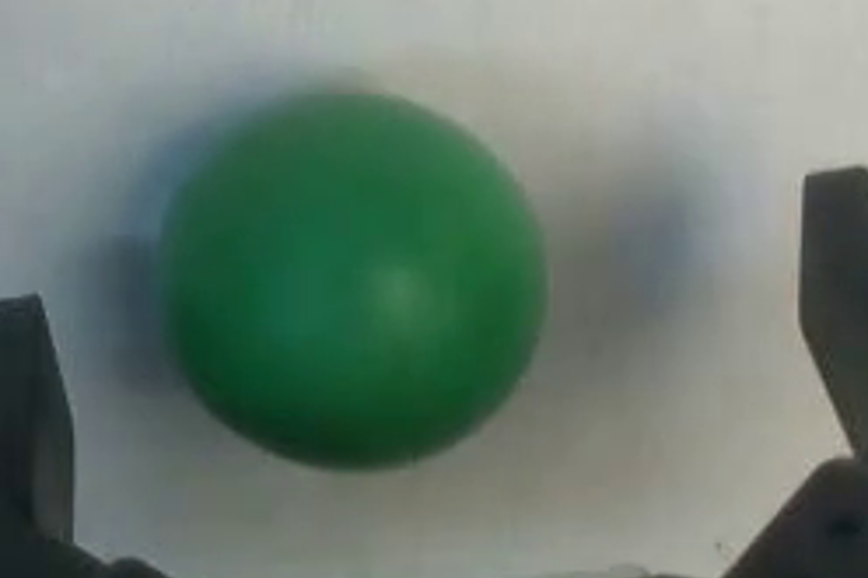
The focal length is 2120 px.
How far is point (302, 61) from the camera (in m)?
0.252
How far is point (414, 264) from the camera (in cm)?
22.7
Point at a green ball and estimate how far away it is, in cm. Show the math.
Pixel: (355, 274)
Opposite edges: (184, 183), (520, 379)
Span in the image = √((520 − 184)² + (379 − 183)²) = 389 px
Physical span ≈ 4.4 cm
Distance = focal length × physical span / span in the image = 2120 × 4.4 / 389 = 24.0 cm
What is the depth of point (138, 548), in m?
0.290
